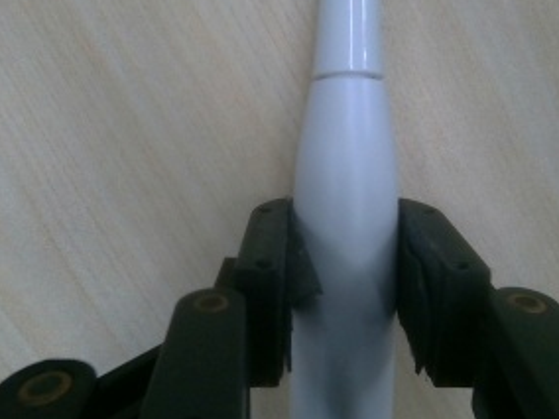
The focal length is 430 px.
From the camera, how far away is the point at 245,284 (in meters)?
0.07

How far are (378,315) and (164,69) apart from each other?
79 mm

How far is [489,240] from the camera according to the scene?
0.378 ft

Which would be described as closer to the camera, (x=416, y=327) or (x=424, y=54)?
(x=416, y=327)

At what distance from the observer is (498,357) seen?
0.06 meters

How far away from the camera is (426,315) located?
0.246 feet

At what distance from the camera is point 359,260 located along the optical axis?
0.272 ft

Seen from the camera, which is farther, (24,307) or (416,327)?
(24,307)

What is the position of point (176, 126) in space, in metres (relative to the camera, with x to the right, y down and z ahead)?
(-0.027, -0.021, 0.112)

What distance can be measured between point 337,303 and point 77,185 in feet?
0.25

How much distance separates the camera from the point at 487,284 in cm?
6.9

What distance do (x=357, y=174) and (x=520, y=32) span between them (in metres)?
0.07

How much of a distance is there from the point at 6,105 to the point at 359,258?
0.10 m

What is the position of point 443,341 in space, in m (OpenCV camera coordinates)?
(0.028, 0.023, 0.072)

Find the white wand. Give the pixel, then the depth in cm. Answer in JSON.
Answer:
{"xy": [345, 117], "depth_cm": 8.1}

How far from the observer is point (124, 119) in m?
0.11

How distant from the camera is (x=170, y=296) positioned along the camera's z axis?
11.9 cm
